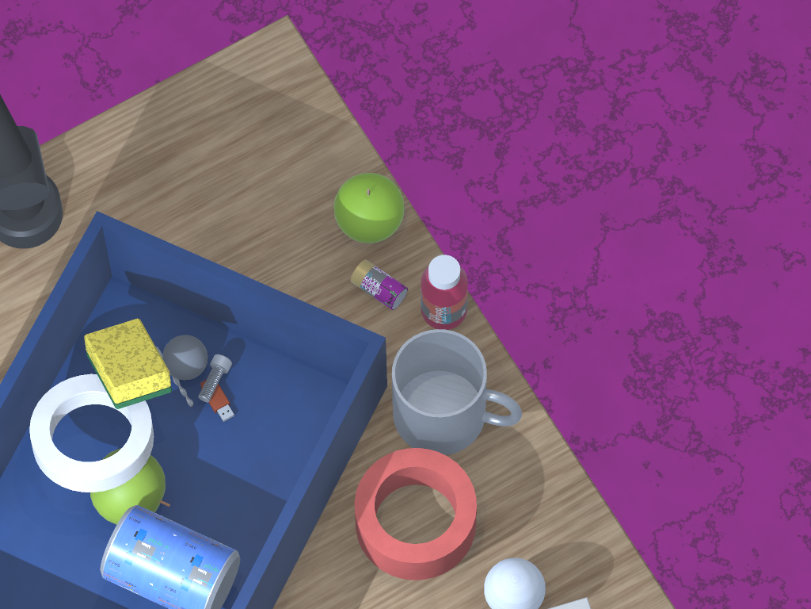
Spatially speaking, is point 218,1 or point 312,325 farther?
point 218,1

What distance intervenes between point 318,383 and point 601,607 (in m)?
0.346

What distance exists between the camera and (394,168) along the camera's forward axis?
4.407 m

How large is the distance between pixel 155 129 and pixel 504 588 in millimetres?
599

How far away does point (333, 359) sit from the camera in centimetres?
353.0

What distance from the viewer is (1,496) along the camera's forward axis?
3517 mm

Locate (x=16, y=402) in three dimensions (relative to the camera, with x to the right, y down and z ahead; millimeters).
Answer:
(-361, 91, 3468)

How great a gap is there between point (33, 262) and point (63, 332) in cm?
11.9

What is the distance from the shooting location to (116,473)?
342.0cm

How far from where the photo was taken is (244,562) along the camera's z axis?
3489 mm

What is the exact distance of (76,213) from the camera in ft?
11.923

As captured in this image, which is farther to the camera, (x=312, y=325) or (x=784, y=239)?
(x=784, y=239)

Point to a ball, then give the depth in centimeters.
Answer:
(514, 585), 342.2 centimeters

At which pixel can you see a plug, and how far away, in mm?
(220,403), 3544 mm

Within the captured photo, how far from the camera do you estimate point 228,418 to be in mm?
3541

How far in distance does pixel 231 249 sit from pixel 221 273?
0.143m

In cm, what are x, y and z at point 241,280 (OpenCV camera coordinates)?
(-15.3, -2.2, 347.4)

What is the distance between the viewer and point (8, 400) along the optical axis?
11.283 ft
